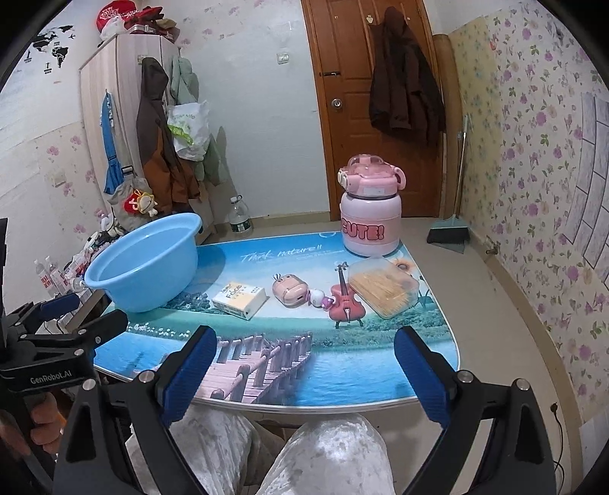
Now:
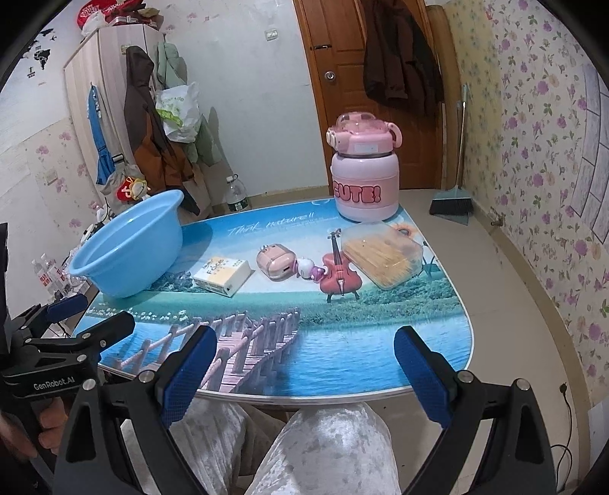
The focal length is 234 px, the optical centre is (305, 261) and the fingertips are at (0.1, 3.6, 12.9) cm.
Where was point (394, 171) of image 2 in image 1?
[397, 212]
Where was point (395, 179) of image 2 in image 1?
[397, 219]
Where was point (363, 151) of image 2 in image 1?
[370, 193]
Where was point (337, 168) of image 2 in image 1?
[346, 207]
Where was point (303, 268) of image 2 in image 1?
[316, 298]
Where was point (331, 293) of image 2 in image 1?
[339, 320]
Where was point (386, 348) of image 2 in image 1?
[386, 367]
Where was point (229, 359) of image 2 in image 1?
[250, 374]
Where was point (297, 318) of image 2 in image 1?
[309, 341]
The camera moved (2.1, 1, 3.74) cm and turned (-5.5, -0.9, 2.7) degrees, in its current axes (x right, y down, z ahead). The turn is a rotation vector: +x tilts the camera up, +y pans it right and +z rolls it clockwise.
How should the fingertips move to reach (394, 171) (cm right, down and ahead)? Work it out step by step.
Match in image 1: (397, 212)
Lens distortion: too large to triangulate
Depth by eye ≈ 29.8 cm
Right of the camera ≈ 12.8 cm
Down from the camera ≈ -12.8 cm
From the fingertips = (right, down, depth) − fingertips = (12.8, -12.8, 29.8) − (0.1, 3.6, 12.9) = (12.7, -16.4, 16.9) cm
Between the fingers? no
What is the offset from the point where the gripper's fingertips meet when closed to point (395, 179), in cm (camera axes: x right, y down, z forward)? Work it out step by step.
Match in image 1: (397, 219)
Lens distortion: too large to triangulate
Depth by eye ≈ 30.7 cm
Right of the camera ≈ 13.1 cm
Down from the camera ≈ -11.9 cm
From the fingertips = (right, down, depth) − fingertips = (13.1, -11.9, 30.7) − (0.1, 3.6, 12.9) = (13.0, -15.5, 17.8) cm
Between the fingers? no
